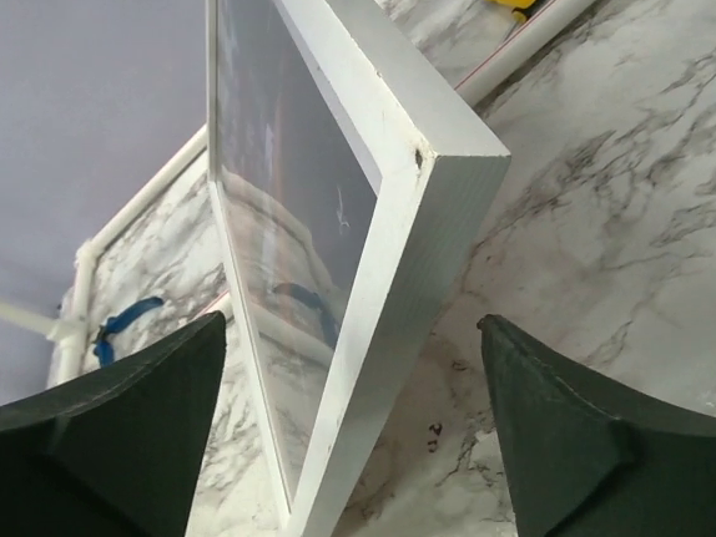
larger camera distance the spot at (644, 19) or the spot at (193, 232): spot at (193, 232)
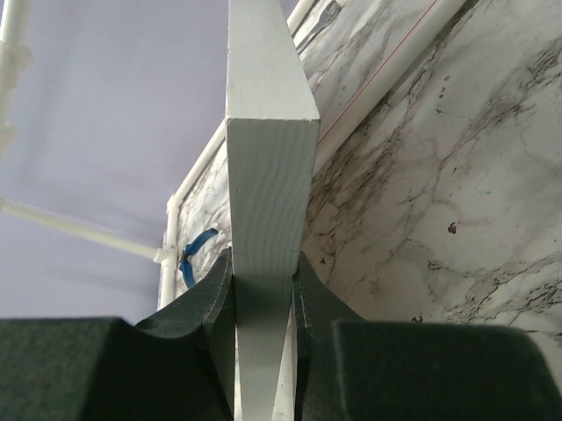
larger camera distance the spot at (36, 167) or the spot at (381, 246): spot at (36, 167)
